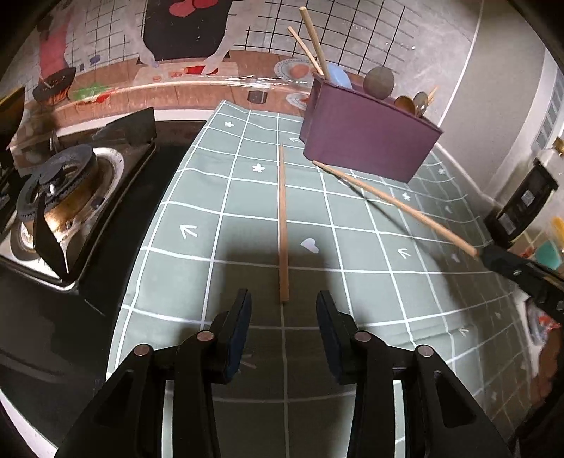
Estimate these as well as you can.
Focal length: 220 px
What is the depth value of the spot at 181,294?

roughly 12.7 cm

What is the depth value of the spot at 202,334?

roughly 7.6 cm

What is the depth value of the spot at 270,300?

roughly 13.9 cm

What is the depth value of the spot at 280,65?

roughly 28.3 cm

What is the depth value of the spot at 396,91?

roughly 30.7 cm

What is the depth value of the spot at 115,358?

roughly 8.4 cm

